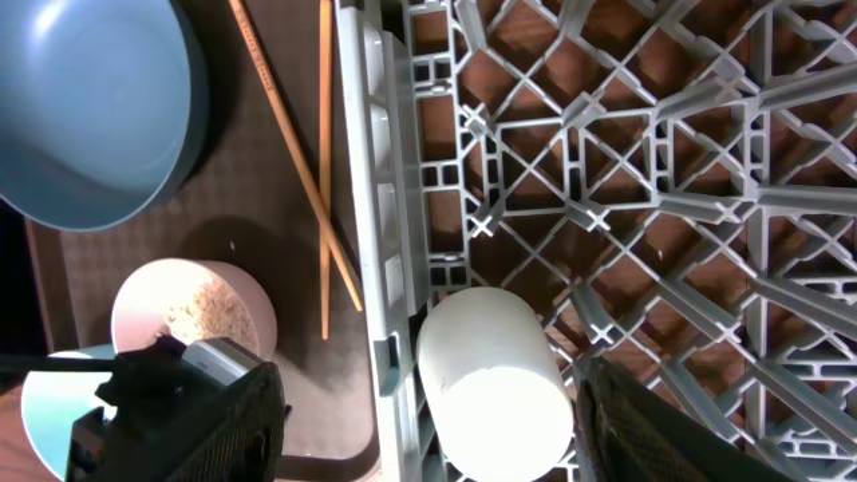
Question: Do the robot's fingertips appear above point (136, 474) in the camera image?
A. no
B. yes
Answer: B

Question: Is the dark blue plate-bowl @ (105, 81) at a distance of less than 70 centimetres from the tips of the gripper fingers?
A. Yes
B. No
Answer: A

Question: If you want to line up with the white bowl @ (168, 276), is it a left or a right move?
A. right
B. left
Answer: B

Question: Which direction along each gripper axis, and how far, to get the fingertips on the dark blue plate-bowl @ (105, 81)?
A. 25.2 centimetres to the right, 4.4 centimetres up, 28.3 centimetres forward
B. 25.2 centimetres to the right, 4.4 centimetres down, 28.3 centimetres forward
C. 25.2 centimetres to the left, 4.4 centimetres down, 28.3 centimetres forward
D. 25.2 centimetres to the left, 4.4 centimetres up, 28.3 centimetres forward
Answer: D

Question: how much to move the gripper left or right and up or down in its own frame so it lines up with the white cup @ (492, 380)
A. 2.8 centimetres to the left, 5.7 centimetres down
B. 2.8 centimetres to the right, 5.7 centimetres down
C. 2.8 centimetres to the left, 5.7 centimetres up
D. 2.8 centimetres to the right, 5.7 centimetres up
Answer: B

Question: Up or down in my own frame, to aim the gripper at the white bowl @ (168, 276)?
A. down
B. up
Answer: A

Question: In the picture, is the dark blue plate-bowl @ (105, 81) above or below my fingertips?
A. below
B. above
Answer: B

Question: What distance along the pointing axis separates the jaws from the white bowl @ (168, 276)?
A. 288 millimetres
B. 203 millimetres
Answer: B

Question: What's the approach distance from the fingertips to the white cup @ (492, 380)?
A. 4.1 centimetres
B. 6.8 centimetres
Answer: B

